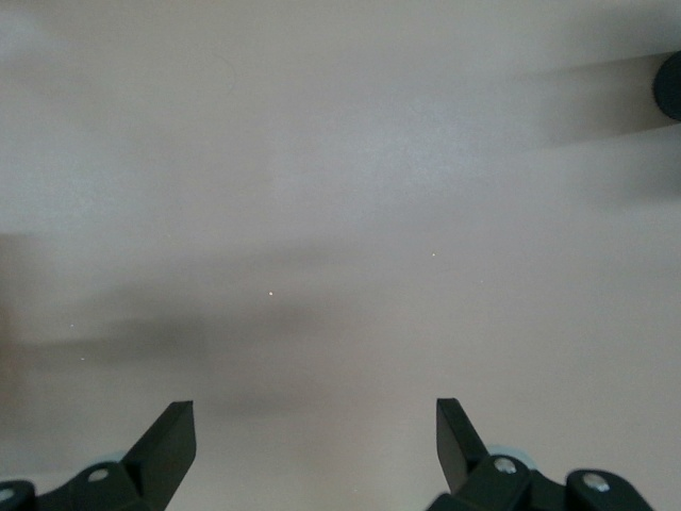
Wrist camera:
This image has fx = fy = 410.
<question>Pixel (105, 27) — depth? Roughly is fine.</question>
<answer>Approximately 56cm.</answer>
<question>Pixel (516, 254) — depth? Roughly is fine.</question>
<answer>Approximately 60cm.</answer>
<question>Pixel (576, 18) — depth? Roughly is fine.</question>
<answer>Approximately 55cm.</answer>
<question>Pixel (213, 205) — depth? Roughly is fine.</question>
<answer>Approximately 60cm.</answer>
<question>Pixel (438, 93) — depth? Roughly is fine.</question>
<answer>Approximately 57cm.</answer>
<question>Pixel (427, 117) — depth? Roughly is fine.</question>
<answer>Approximately 57cm.</answer>
